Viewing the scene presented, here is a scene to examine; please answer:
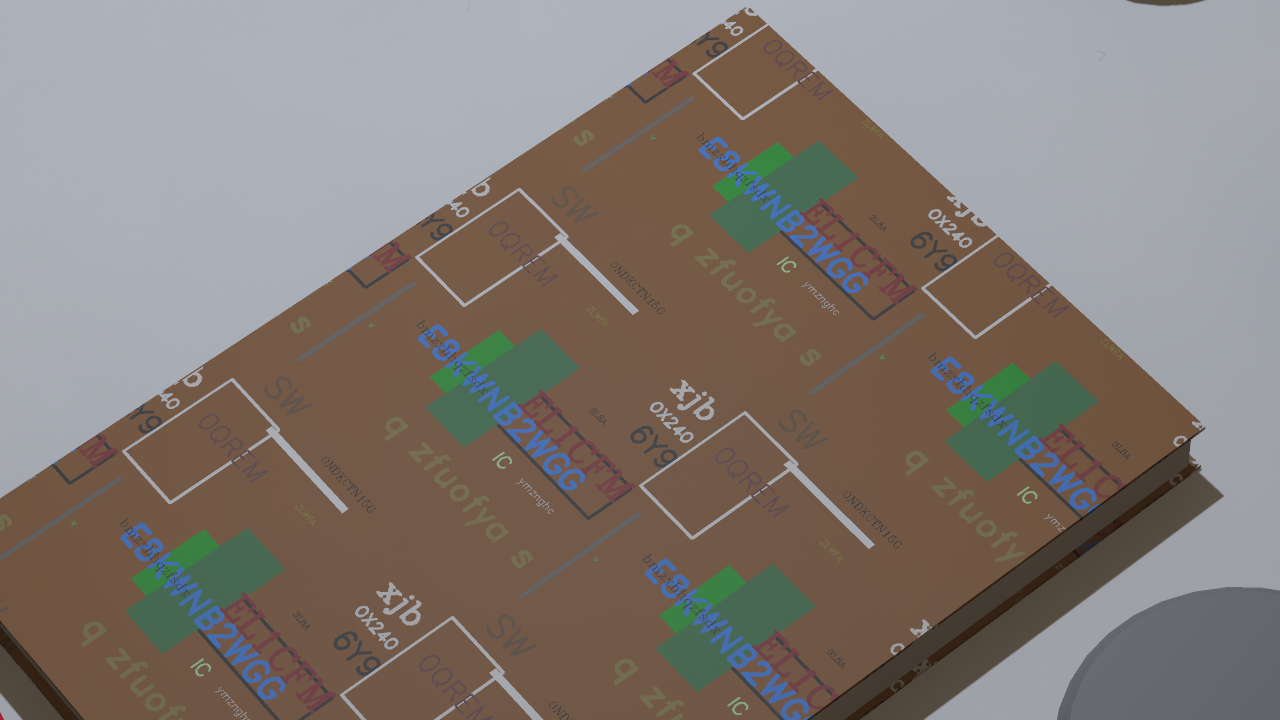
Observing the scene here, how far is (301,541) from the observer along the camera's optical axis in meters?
0.80

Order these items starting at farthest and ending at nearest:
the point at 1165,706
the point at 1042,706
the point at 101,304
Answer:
the point at 101,304, the point at 1042,706, the point at 1165,706

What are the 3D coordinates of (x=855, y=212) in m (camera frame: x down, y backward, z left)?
(-0.030, -0.840, -0.043)

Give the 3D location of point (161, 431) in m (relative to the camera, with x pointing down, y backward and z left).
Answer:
(0.014, -0.818, 0.093)

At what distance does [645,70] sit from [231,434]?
12.8 cm

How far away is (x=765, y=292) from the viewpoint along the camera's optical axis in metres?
0.83

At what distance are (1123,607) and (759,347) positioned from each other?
8.7cm

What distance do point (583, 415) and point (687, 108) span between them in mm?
78

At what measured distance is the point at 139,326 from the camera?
0.85 metres

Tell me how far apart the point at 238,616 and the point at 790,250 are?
134mm

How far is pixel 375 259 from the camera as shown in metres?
0.84

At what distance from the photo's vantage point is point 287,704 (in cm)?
78.2

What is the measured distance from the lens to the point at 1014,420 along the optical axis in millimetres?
810

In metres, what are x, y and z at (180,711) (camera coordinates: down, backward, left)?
(0.065, -0.782, 0.086)

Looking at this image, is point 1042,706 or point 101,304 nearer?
point 1042,706

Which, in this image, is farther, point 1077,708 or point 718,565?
point 718,565

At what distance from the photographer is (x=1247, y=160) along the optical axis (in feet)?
2.83

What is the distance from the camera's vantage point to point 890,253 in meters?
0.83

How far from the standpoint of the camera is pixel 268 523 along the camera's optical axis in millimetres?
805

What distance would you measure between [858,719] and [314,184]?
6.68 inches

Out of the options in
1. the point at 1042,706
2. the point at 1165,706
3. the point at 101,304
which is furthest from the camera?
the point at 101,304

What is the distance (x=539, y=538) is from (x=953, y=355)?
90 mm
